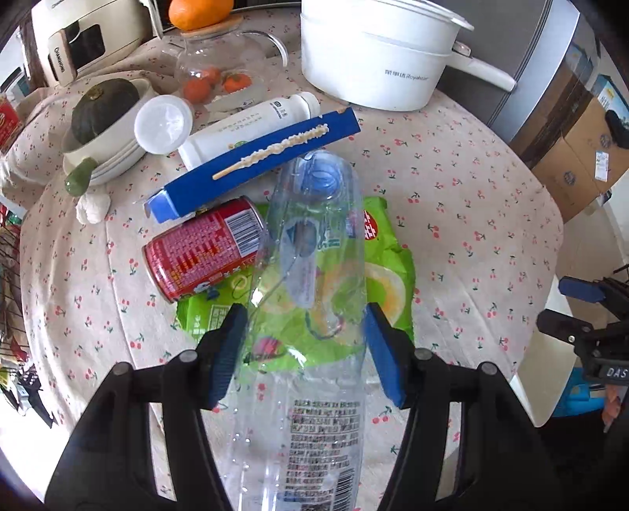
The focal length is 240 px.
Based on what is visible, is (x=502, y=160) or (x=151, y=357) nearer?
(x=151, y=357)

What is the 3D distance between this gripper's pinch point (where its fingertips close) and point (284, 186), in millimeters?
76

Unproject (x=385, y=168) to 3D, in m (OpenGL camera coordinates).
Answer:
(0.091, 0.089, -0.250)

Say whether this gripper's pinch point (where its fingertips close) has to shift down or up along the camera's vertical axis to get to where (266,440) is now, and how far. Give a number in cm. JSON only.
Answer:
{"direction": "down", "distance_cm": 3.9}

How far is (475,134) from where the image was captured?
0.295 m

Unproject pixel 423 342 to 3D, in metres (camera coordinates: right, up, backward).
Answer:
(0.102, -0.081, -0.177)

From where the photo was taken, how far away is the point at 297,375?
0.089 m

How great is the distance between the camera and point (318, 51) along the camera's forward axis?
0.235 metres

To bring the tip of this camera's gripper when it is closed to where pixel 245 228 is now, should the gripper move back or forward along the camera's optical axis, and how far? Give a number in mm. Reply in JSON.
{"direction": "forward", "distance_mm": 24}

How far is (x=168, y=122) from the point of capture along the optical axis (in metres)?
0.152

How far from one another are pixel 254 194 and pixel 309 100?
12.9 centimetres

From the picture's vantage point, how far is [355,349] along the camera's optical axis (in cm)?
9.9

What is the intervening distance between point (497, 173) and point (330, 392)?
0.371 m

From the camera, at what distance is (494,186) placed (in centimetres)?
25.2

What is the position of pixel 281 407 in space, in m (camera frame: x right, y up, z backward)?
(-0.009, -0.063, -0.080)

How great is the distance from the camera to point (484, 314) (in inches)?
7.31

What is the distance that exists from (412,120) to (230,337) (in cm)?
35.2

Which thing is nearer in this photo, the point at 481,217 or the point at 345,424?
the point at 345,424

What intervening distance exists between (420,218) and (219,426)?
10.37 inches

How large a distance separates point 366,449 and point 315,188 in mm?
201

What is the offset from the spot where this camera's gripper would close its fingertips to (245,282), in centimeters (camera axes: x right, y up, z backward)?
(-4.5, 0.8, -5.0)

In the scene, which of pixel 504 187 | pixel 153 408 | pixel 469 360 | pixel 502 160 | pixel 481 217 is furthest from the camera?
pixel 502 160

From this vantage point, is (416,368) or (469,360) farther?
(469,360)

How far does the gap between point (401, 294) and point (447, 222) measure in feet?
0.435

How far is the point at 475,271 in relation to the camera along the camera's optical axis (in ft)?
0.668

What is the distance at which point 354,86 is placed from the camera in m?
0.253

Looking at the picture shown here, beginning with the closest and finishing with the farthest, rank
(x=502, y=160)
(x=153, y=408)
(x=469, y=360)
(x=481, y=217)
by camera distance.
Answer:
(x=153, y=408) < (x=469, y=360) < (x=481, y=217) < (x=502, y=160)
